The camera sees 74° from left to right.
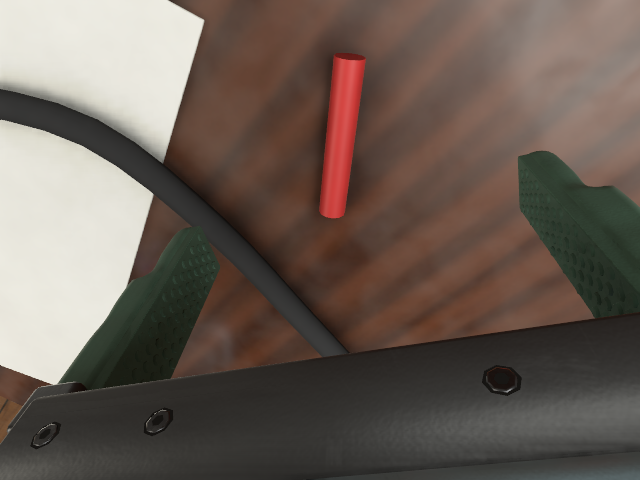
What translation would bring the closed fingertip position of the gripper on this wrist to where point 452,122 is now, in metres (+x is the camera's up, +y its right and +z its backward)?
(0.056, 0.060, -0.081)

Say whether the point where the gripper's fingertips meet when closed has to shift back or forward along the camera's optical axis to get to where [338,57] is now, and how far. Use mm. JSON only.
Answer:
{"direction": "forward", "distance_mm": 56}

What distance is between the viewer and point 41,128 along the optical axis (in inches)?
9.61

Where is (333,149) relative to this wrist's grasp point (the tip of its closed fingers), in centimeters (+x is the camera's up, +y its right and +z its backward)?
(4.1, -0.5, -8.1)

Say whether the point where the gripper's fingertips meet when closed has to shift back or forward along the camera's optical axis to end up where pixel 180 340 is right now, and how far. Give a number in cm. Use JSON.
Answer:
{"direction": "back", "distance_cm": 2.2}

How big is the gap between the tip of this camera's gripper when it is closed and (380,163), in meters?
0.11

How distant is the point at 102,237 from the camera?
305 millimetres

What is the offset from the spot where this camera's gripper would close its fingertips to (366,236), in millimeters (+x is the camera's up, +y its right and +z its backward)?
(-6, 19, -129)

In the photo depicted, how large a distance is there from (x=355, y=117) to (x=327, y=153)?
25mm

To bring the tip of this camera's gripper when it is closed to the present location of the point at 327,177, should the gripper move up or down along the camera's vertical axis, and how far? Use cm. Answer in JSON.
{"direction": "up", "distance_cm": 2.8}

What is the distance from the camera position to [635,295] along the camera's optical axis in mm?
79

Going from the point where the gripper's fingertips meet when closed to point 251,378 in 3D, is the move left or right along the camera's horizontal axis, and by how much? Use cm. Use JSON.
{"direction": "left", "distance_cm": 2.3}

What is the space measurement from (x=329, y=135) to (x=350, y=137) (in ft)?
0.04

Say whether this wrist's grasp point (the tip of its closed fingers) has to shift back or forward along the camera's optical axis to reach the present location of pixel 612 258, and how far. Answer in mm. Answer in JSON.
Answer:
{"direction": "back", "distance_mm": 65}

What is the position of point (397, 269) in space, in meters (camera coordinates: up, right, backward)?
(-0.020, 0.053, -0.293)

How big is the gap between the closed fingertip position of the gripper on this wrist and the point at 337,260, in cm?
14.5

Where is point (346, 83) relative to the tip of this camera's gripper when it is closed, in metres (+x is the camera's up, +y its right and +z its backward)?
(0.070, 0.001, -0.060)

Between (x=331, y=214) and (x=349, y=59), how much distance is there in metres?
0.09

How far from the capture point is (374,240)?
28.2cm

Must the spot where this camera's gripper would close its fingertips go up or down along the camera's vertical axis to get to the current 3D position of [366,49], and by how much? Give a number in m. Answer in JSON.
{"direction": "up", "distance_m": 0.089}
